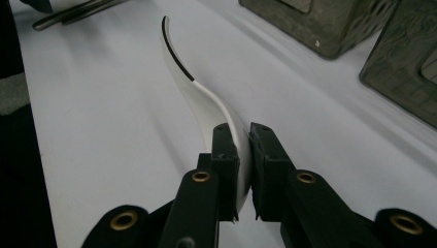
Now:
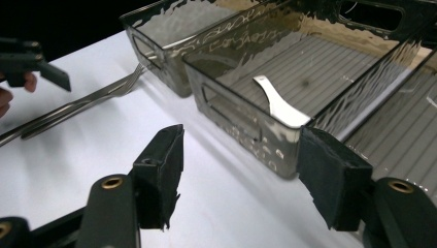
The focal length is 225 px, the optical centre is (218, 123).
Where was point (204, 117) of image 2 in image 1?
[245, 9]
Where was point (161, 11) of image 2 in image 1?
out of view
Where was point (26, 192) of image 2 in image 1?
[72, 65]
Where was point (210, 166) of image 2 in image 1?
[251, 48]
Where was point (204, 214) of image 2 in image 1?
[245, 83]
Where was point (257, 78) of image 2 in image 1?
out of view
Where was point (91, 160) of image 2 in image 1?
[131, 42]
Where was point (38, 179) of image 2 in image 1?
[82, 55]
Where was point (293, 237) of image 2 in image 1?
[332, 102]
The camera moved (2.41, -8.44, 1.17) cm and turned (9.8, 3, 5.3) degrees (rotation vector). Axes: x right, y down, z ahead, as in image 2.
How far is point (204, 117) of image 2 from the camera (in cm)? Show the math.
Match in image 1: (245, 9)
Lens distortion: small
Without the rotation = (245, 9) rotated by (-9.8, -3, -5.3) degrees = (224, 53)
Disparity in y = 53 - 117 = -64 px
Pixels from centre = 53 - 123 = -70 px
Depth = (focal length · move down - pixels from centre · move ahead) / disparity = (225 · (-8.44) - (-70) · 1.17) / (-64) = (-1899 - (-81.9)) / (-64) = -1817.1 / (-64) = 28.4 cm
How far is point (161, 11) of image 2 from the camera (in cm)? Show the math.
Match in image 1: out of view, so can't triangulate
Estimated depth ≈ 37.5 cm
